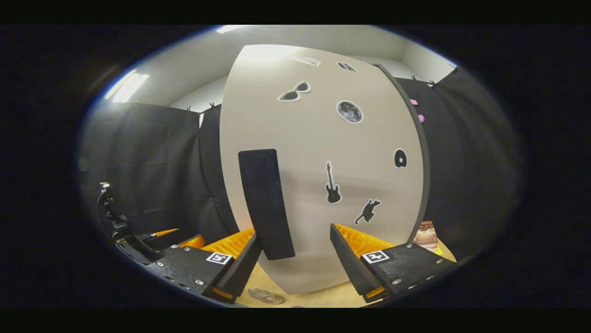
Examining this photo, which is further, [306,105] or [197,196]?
[197,196]

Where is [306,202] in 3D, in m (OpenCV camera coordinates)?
(0.011, 0.040, 0.158)

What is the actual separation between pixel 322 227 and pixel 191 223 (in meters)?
0.94

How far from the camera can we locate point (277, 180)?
11.4 centimetres

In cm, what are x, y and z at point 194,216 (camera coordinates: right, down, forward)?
(-63.0, 32.6, 71.0)

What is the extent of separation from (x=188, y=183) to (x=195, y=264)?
0.89 m

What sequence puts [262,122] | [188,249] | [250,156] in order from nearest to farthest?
[188,249]
[250,156]
[262,122]

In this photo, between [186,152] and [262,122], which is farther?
[186,152]

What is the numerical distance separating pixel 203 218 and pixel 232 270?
2.889ft

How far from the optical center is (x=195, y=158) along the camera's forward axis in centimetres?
72.3

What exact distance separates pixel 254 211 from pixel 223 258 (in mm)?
54

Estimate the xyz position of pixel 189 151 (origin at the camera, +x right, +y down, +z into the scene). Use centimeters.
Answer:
(-64.8, -12.5, 71.6)

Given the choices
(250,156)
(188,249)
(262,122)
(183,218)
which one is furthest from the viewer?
(183,218)

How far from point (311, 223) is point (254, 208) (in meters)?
0.08

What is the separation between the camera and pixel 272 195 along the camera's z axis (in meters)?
0.12

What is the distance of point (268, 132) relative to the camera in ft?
0.50

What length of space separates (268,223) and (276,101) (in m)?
0.14

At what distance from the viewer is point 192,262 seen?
0.05 meters

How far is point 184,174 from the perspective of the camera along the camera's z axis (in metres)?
0.71

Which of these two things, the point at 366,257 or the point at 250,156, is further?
the point at 250,156

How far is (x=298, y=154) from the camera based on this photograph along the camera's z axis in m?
0.16

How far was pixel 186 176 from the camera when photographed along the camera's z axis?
710mm

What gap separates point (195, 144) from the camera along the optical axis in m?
0.73
